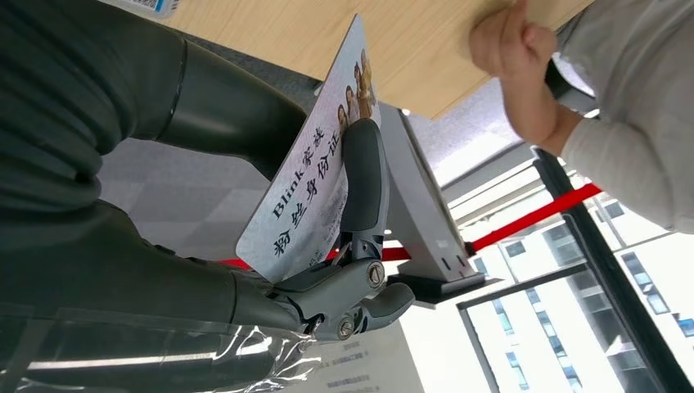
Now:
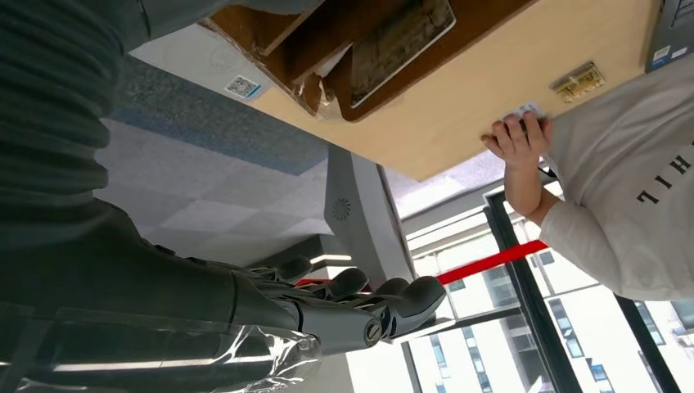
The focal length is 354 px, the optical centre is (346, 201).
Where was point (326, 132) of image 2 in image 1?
[293, 61]
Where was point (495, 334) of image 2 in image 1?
[565, 296]
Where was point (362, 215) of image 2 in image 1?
[391, 180]
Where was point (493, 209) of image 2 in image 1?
[544, 161]
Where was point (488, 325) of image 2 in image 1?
[555, 286]
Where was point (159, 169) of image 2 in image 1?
[190, 164]
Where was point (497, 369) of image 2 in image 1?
[568, 332]
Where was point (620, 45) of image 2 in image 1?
out of view
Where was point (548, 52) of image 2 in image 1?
out of view
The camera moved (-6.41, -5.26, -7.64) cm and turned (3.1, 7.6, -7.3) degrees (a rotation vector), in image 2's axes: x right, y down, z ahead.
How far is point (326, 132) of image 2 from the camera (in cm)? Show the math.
Match in image 1: (293, 61)
Lens distortion: small
Corrected for the turn = (293, 61) rotated by (-3.1, -7.6, 7.3) degrees = (263, 71)
Disparity in x = 263 - 326 = -63 px
Pixels from centre = 263 - 346 = -83 px
Depth = (focal length * move right - pixels from centre * move ahead) / disparity = (354 * (-6.41) - (-83) * (-7.64)) / (-63) = (-2269.14 - 634.12) / (-63) = -2903.26 / (-63) = 46.1 cm
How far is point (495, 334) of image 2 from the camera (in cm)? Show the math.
Match in image 1: (565, 296)
Lens distortion: small
Corrected for the turn = (565, 296) rotated by (-3.1, -7.6, 7.3) degrees = (494, 333)
Disparity in x = 494 - 495 = -1 px, too small to triangulate
Depth ~ 346.0 cm
